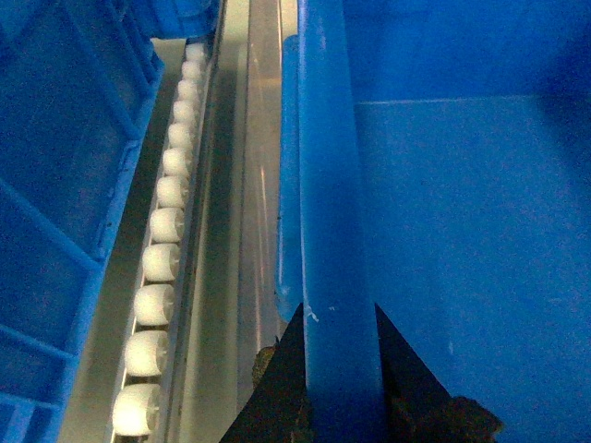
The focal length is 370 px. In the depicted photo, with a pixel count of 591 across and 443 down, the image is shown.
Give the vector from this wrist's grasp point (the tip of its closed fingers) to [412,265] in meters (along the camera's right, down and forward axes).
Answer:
(0.066, 0.003, 0.156)

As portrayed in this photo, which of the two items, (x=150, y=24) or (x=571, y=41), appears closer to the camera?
(x=571, y=41)

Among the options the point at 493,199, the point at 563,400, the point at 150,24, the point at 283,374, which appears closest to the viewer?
the point at 283,374

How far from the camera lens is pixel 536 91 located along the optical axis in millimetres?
297

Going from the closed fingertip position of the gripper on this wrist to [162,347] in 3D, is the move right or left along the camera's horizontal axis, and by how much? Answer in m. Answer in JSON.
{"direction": "left", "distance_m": 0.112}

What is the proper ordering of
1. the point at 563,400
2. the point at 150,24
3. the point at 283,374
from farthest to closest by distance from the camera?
the point at 150,24, the point at 563,400, the point at 283,374

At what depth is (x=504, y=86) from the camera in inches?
11.57

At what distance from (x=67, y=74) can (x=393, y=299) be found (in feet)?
0.91

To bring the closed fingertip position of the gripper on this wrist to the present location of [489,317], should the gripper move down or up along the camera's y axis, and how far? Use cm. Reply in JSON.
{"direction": "down", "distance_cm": 3.3}

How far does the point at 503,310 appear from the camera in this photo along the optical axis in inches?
9.23

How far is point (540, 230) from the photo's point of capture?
0.878ft

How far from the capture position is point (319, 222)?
0.09 m

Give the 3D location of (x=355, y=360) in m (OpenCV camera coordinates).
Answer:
(0.010, 0.026, 0.072)

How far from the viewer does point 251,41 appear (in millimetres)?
407

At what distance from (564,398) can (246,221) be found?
0.23 meters

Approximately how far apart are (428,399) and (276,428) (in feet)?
0.09

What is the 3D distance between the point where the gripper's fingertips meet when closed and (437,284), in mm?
165

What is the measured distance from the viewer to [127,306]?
0.29 metres

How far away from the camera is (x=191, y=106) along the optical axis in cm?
41.6

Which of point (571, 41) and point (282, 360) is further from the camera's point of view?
point (571, 41)

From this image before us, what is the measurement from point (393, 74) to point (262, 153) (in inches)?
4.71

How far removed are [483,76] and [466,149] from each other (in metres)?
0.06

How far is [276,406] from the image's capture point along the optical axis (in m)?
0.07

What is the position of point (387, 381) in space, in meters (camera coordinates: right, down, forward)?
(0.017, 0.031, 0.074)

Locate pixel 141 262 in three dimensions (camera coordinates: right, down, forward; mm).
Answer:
(-134, 28, 308)

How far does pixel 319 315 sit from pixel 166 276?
252 millimetres

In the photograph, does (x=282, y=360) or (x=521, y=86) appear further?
(x=521, y=86)
